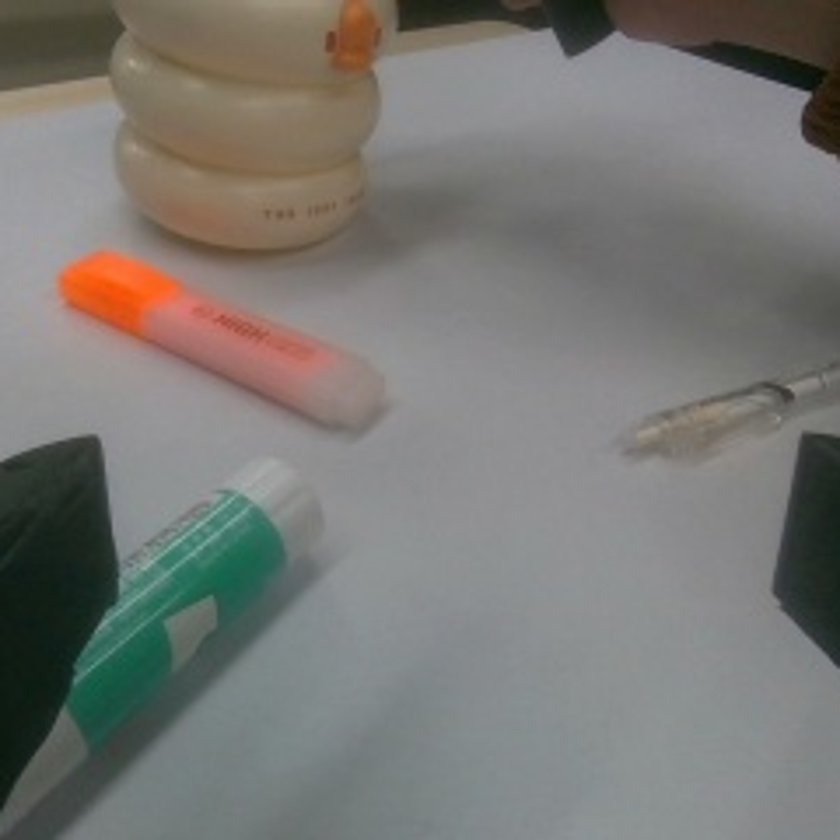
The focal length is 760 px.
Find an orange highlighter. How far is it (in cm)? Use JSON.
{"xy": [274, 358], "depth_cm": 23.2}
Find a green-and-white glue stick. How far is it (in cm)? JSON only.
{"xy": [197, 572], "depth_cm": 15.9}
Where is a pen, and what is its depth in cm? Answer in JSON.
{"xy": [684, 432], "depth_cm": 23.6}
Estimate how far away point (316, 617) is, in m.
0.180
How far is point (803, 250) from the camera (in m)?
0.353
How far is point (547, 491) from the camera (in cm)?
21.8
